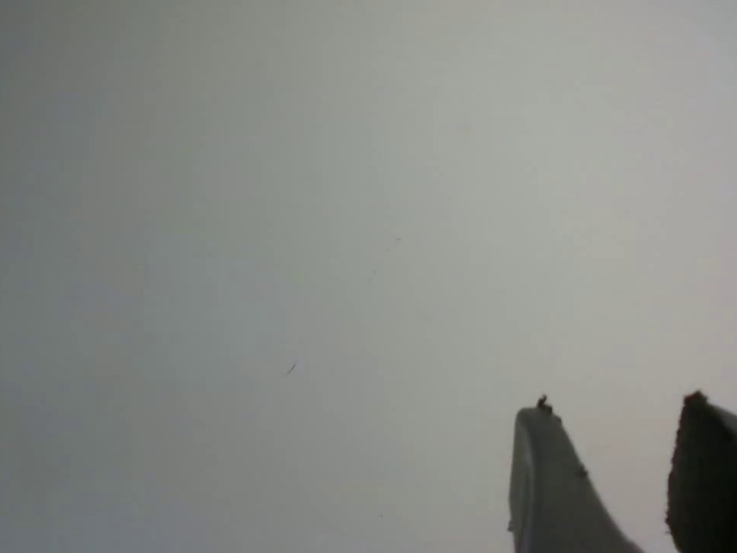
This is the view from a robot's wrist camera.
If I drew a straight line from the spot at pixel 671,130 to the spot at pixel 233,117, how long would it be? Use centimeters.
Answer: 33.3 centimeters
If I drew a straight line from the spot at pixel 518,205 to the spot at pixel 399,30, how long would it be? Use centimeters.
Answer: 16.6 centimeters
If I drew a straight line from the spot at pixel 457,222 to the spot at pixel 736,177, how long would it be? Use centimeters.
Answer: 21.2 centimeters
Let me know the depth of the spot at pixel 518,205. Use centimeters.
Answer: 52.7 centimeters
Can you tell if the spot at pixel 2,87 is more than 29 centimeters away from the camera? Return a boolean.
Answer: True
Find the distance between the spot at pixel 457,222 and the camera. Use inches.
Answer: 20.6 inches
